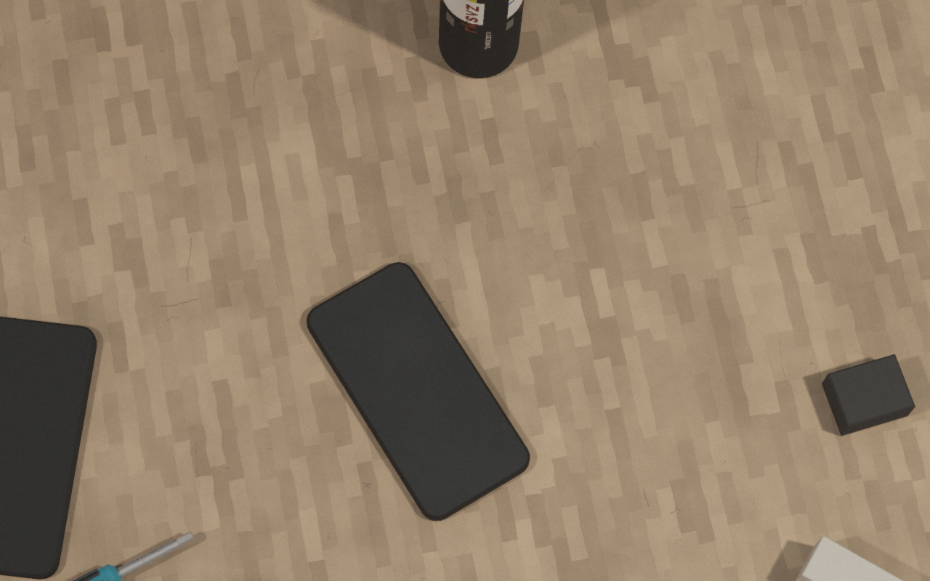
### How far away from the viewer does the phone near (418,391) sit? Reply in plain English.
Somewhere near 1.39 m.

### From this vantage point, how far off is the block near (867,394)? Reply in plain English.
The block near (867,394) sits about 1.38 m away.

### How far apart, point to point, are the phone near (418,391) and the block near (867,394)? Reply in plain English.
Just about 0.28 m.

### Compute the norm of the vector from the spot at (840,205) to the spot at (766,523). Reply in plain English.
roughly 0.22 m

### Please report the distance between the lens and the spot at (383,506). Reply in plain English.
1.37 m.

### What's the camera depth reading for the spot at (837,423)? Reply in plain English.
Close to 1.39 m.

### Estimate the camera's range to the spot at (766,523). Reply in plain English.
Approximately 1.38 m.

### Is the spot at (744,287) nearer than 2.9 m to the camera or not? Reply YES or NO.
YES

